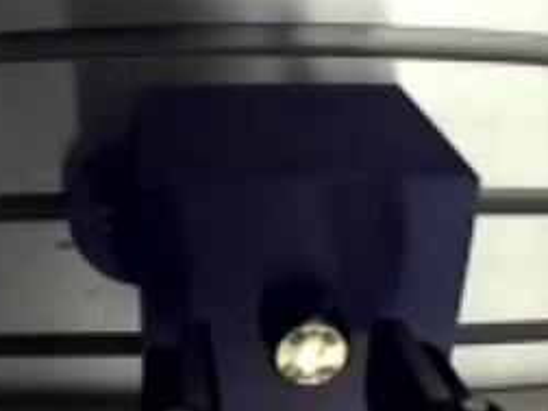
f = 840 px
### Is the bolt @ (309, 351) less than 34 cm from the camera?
yes

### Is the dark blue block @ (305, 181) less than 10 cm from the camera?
no

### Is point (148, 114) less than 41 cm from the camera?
yes

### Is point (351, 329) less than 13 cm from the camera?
no

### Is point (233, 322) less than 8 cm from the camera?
no

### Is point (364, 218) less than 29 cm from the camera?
yes

